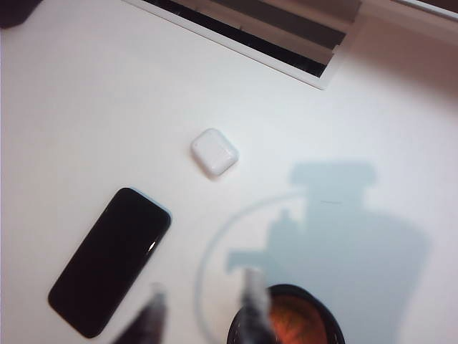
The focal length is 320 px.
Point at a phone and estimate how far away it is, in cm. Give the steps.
Location: (93, 284)
Edge pixels: (68, 322), (148, 200)
Apparent span = √((148 − 68)² + (322 − 200)²) = 146 px
Physical span ≈ 16.4 cm
Depth = focal length × physical span ÷ apparent span = 320 × 16.4 ÷ 146 = 35.9 cm
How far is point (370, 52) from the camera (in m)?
0.42
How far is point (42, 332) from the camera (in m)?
0.39
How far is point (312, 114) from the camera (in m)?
0.41
